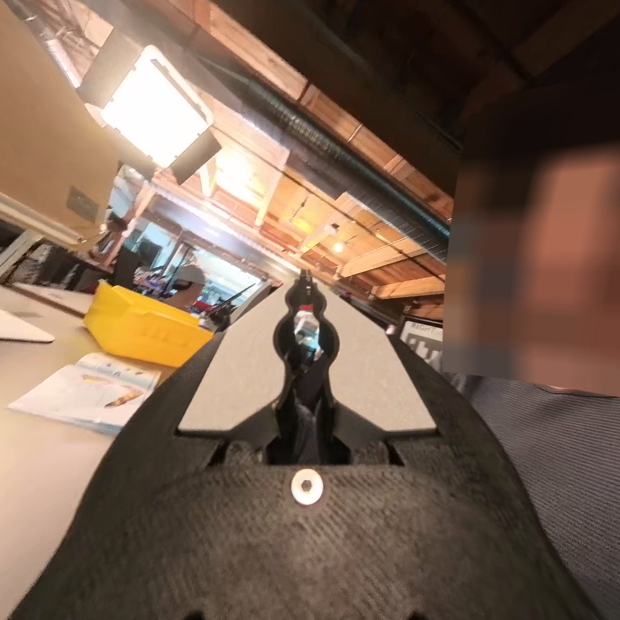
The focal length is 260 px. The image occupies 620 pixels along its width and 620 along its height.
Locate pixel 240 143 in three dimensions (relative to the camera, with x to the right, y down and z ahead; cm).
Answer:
(-109.2, -260.0, 406.2)

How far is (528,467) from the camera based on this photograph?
0.27m

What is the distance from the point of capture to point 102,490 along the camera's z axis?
53 mm

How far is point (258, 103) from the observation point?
229.2 cm

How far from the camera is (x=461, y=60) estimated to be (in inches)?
81.32

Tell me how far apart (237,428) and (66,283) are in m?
5.03

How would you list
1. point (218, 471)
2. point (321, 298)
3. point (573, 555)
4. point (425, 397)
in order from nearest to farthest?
1. point (218, 471)
2. point (425, 397)
3. point (321, 298)
4. point (573, 555)

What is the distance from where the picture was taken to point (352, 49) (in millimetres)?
2039

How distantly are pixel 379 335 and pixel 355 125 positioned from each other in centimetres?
372.7

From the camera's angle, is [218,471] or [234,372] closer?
[218,471]

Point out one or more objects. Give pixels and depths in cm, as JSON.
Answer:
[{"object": "counter", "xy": [43, 470], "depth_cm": 18.4}]

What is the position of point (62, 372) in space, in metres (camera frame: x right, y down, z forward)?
(-0.290, 0.074, 0.305)

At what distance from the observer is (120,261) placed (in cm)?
207.7

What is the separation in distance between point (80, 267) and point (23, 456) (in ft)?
15.05

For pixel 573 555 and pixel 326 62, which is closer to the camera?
pixel 573 555

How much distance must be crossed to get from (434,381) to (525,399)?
0.34m

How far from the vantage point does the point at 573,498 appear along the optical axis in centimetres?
23.1

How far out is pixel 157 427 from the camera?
2.53 inches
